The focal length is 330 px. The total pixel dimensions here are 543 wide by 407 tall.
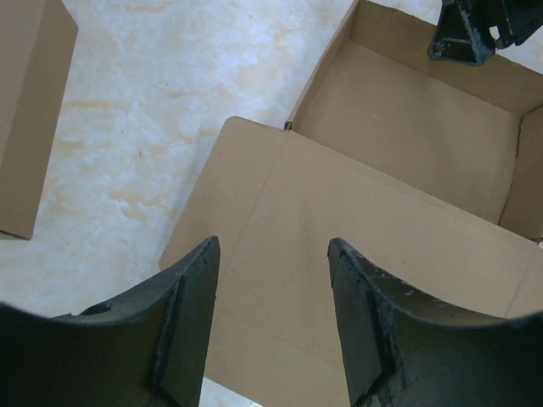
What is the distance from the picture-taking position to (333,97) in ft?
1.288

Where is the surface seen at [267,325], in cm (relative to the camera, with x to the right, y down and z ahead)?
(-0.7, 10.6, 28.9)

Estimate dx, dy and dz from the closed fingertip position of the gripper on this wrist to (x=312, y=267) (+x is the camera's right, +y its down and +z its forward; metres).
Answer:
(0.031, 0.037, 0.142)

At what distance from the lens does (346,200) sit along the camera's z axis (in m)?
0.297

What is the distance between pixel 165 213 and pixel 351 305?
27.3cm

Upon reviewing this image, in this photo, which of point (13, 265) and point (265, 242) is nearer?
point (265, 242)

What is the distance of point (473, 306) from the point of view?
0.961 ft

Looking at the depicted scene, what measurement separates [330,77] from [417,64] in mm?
110

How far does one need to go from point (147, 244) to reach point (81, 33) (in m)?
0.276

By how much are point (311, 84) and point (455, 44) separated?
0.480 feet

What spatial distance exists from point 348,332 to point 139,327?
0.073m

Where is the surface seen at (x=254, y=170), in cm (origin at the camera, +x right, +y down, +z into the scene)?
(-1.9, -3.0, 29.6)

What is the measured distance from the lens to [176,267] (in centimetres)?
11.0

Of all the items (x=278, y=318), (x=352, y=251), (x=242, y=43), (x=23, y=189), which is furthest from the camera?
(x=242, y=43)

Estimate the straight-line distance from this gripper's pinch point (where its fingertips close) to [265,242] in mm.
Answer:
142

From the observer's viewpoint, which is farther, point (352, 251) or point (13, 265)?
point (13, 265)

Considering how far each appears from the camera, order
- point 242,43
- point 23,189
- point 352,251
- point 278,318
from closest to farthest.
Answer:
point 352,251 < point 278,318 < point 23,189 < point 242,43

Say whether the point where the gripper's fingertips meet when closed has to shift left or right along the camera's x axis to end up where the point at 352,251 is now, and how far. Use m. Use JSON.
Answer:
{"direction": "right", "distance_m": 0.029}

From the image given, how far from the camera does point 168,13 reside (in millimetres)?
412

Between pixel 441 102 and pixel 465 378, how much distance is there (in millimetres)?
424

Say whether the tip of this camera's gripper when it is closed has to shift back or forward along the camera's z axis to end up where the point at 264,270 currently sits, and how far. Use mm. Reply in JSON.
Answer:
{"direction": "forward", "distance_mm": 140}

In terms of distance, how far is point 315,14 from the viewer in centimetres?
42.9

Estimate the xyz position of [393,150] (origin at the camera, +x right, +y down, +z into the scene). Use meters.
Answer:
(0.135, -0.062, 0.381)

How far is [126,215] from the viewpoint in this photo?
0.338 metres

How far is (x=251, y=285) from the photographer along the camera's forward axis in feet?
0.946

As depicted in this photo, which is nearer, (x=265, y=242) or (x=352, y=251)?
(x=352, y=251)

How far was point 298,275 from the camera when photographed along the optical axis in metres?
0.290
